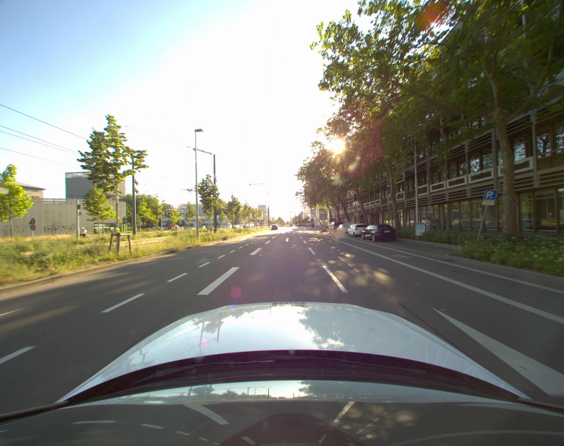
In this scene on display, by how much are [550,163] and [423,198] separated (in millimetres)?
12516

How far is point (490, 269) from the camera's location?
692 cm

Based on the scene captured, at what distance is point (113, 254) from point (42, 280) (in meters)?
3.48

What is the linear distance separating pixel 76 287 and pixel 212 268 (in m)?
3.29

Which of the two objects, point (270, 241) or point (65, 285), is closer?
point (65, 285)

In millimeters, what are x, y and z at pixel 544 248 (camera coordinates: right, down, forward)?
(8410, 852, 6859)

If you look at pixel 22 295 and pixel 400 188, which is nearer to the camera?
pixel 22 295

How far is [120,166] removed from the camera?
8.90 metres

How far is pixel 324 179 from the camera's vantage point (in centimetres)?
3266

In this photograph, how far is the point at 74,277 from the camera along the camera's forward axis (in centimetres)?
600

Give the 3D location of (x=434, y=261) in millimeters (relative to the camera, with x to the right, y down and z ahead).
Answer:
(5994, 1555, 8500)

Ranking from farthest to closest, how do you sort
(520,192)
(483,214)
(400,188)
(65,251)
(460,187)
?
1. (400,188)
2. (460,187)
3. (483,214)
4. (520,192)
5. (65,251)

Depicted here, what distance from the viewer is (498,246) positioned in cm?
812

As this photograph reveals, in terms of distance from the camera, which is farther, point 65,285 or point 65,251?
point 65,251

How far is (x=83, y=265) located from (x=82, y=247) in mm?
2148

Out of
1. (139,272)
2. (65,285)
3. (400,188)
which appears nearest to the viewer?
(65,285)

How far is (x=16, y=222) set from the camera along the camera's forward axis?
30235mm

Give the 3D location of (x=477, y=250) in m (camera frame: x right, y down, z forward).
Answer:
(7.63, 1.13, 8.39)

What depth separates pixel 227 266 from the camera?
755cm

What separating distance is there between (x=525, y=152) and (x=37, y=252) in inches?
1145

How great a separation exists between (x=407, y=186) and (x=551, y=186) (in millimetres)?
17461

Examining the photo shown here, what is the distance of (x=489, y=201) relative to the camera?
9.33 meters

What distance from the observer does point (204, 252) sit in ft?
37.3
